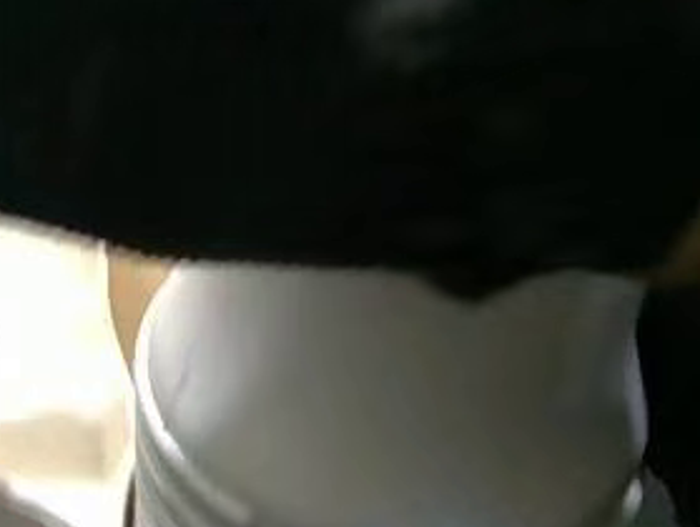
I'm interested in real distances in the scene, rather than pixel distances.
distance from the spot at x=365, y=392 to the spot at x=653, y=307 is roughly 31 millimetres
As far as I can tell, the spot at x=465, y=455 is 79 millimetres from the camera.
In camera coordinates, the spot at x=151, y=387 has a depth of 89 millimetres.
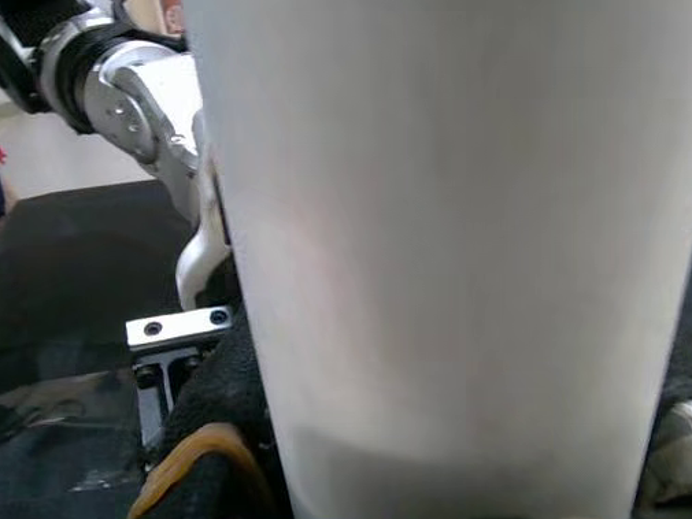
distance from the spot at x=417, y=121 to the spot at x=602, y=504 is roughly 47 millimetres
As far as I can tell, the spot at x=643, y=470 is 64 millimetres from the camera.
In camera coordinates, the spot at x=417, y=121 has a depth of 46 millimetres.
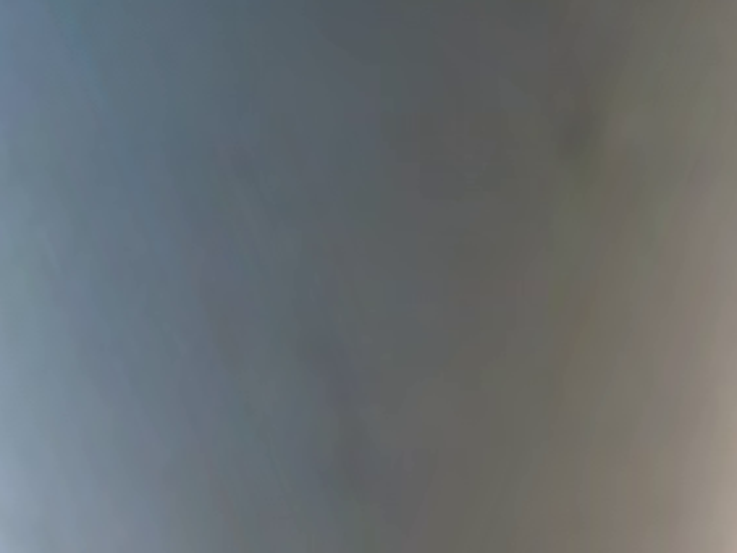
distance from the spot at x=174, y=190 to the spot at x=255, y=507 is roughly 17 millimetres
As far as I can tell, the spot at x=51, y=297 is 48 millimetres from the camera.
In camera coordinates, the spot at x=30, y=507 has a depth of 55 millimetres.
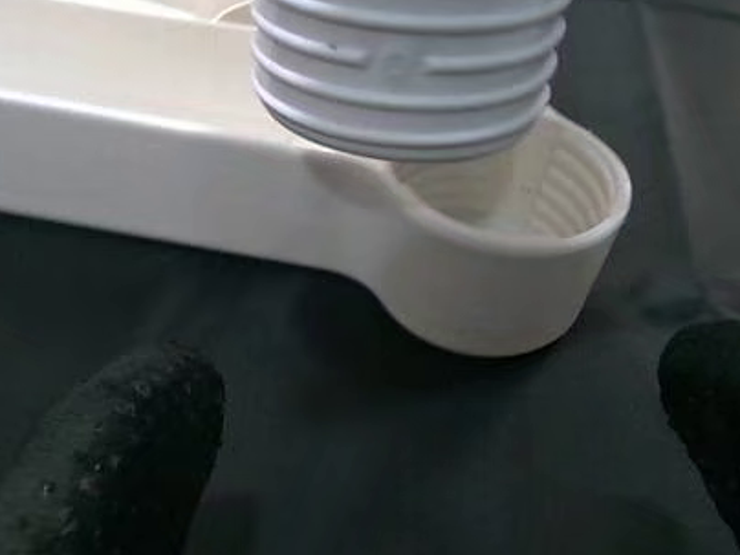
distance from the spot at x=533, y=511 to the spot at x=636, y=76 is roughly 195 millimetres
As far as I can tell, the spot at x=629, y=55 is 291 millimetres from the camera.
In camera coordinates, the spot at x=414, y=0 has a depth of 100 millimetres.
